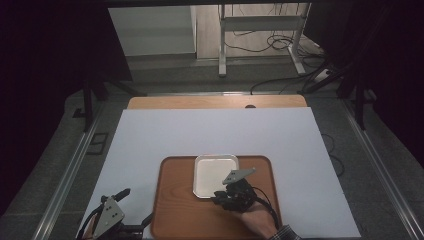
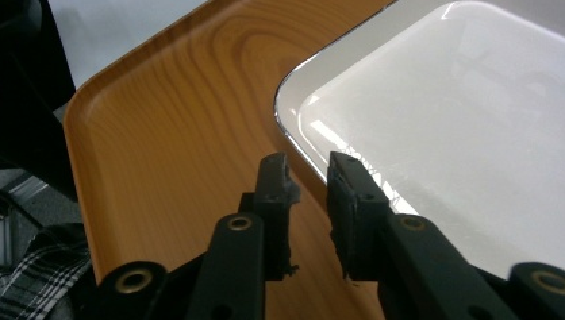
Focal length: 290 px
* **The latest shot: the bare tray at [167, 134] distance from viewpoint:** 7.5 inches
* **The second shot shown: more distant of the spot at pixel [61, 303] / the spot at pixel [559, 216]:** the spot at pixel [61, 303]
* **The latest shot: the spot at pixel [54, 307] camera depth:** 7.8 inches
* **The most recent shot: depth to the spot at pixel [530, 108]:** 5.3 inches
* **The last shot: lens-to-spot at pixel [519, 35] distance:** 6.0 inches
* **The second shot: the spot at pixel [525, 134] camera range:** 5.1 inches
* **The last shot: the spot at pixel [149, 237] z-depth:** 6.2 inches
